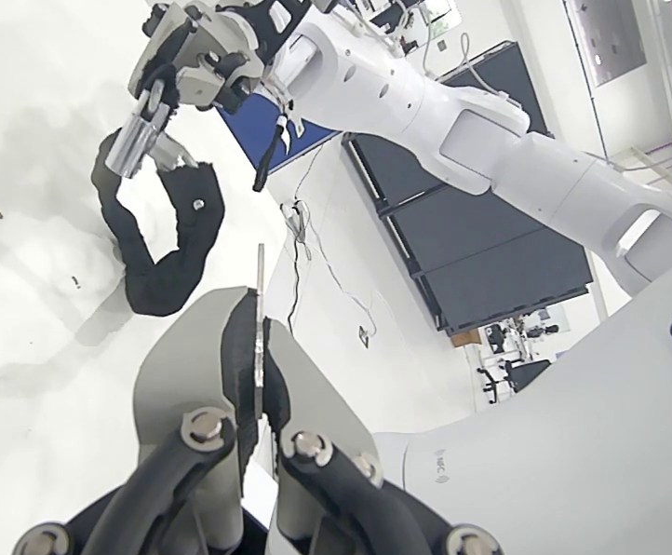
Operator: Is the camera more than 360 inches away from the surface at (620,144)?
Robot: no
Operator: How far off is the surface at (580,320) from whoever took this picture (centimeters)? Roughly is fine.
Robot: 524 centimeters
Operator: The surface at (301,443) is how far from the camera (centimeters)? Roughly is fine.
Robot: 8 centimeters
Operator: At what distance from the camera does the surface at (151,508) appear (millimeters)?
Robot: 67 millimeters
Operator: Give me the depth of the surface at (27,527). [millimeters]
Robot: 244 millimeters
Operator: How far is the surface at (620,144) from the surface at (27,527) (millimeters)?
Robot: 6929 millimeters
